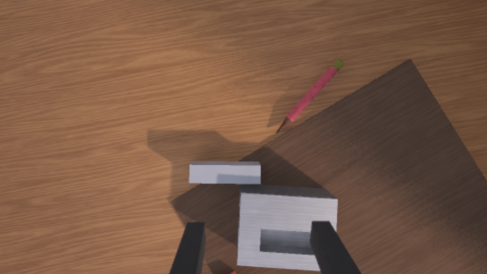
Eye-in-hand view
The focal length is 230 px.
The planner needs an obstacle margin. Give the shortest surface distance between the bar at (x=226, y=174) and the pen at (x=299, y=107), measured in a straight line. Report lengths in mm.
32
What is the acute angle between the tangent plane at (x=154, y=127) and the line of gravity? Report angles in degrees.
90
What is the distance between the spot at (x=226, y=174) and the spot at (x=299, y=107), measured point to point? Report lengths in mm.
91
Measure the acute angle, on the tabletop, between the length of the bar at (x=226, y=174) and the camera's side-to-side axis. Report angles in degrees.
0
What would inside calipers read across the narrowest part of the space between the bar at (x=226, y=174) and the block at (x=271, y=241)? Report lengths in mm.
5
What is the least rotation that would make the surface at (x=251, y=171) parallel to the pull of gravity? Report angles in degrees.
90
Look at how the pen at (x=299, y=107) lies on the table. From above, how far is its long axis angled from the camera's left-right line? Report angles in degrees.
48
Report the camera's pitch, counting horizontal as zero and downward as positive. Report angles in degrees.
86
